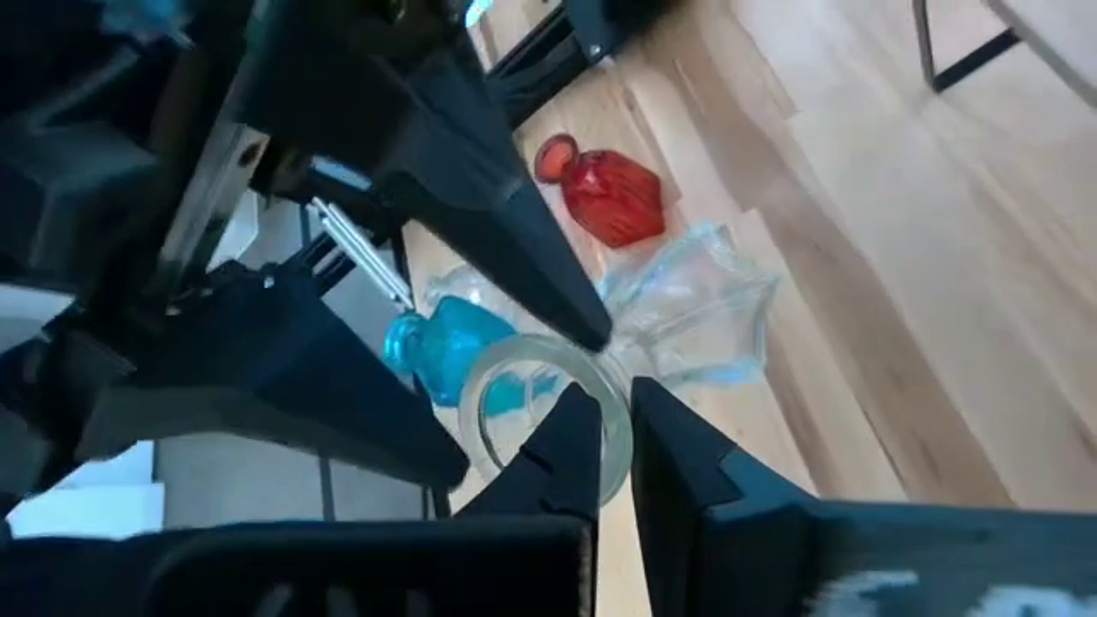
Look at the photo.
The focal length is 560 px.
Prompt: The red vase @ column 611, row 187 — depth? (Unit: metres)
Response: 0.405 metres

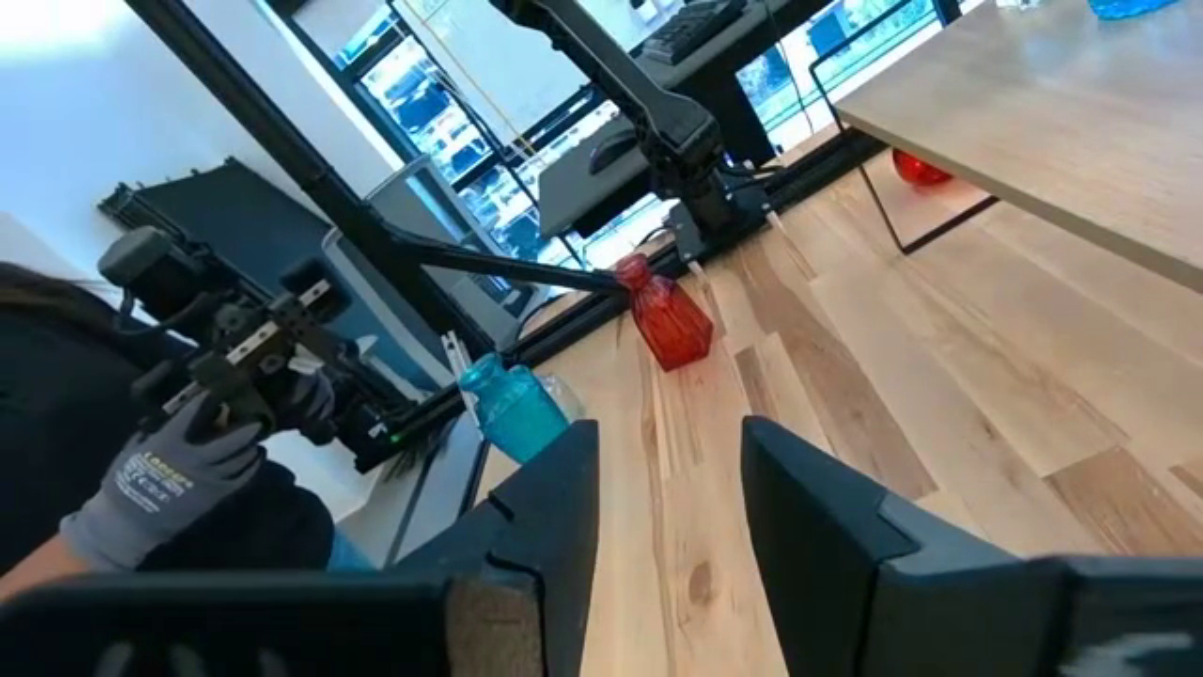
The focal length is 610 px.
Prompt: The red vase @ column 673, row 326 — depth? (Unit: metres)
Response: 0.589 metres

